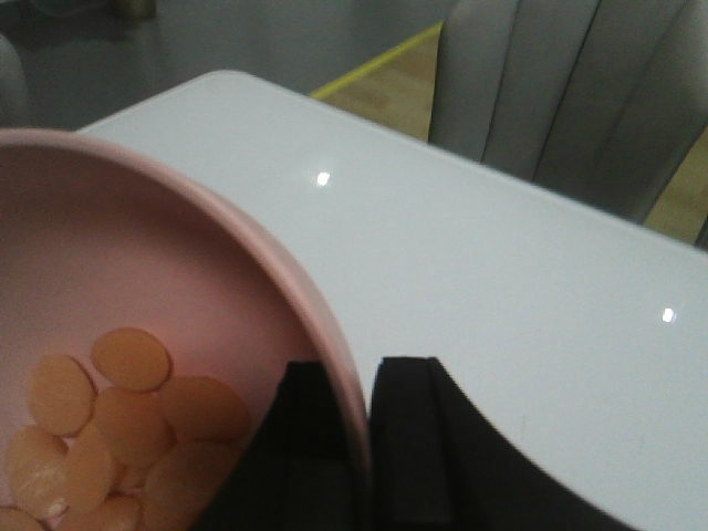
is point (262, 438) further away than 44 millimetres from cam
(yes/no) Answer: yes
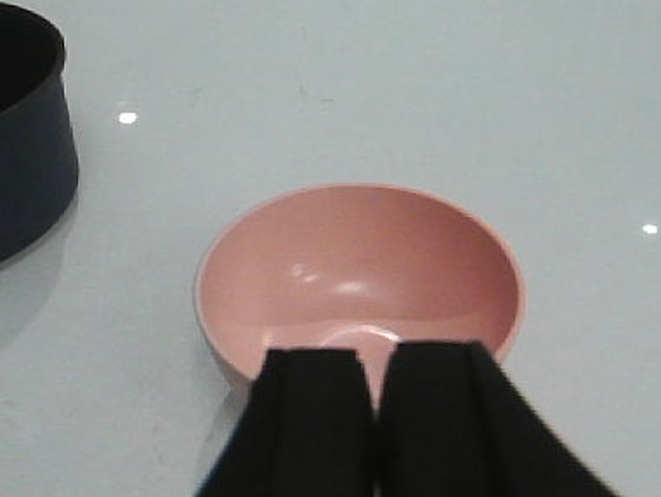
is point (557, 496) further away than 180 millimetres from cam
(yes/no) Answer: no
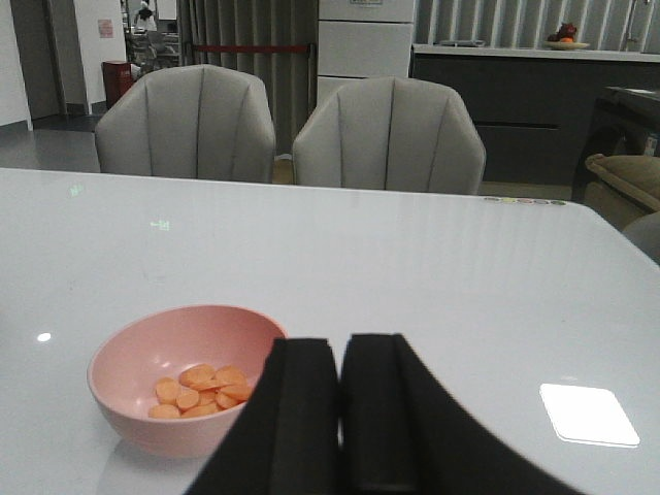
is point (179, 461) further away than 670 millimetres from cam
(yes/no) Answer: no
